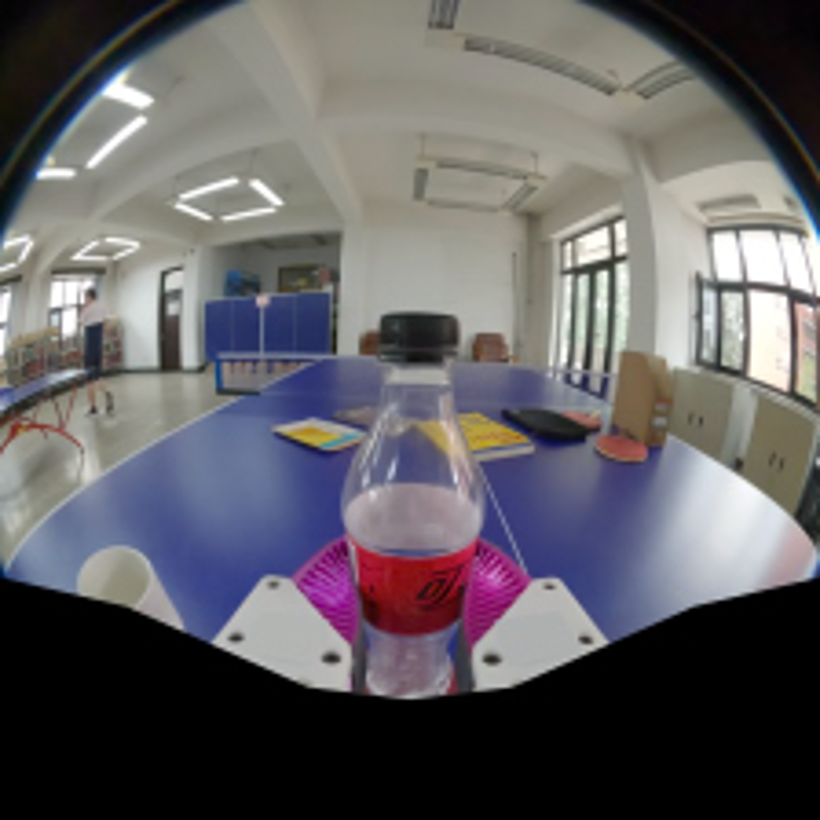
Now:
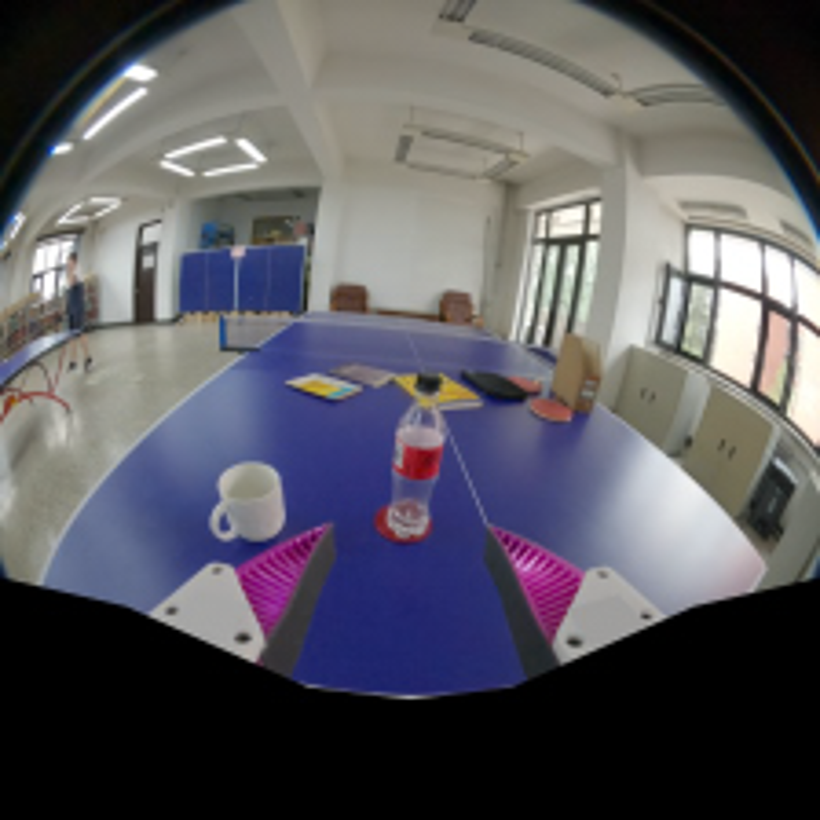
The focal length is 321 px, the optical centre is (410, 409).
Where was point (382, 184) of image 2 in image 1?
[404, 226]
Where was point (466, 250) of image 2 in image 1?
[495, 289]
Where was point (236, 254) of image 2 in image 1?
[261, 302]
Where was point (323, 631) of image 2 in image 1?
out of view
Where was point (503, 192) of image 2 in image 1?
[526, 224]
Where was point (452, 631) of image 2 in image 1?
out of view
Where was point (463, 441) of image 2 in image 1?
[512, 506]
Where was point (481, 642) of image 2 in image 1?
out of view
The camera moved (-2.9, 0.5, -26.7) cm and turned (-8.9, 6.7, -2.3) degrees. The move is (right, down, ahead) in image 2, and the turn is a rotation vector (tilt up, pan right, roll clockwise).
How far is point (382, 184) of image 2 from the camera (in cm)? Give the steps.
Same point in image 1: (404, 226)
Lens distortion: too large to triangulate
Estimated depth ≈ 523.9 cm
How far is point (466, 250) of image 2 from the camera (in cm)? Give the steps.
Same point in image 1: (495, 289)
Lens distortion: too large to triangulate
Estimated depth ≈ 605.3 cm
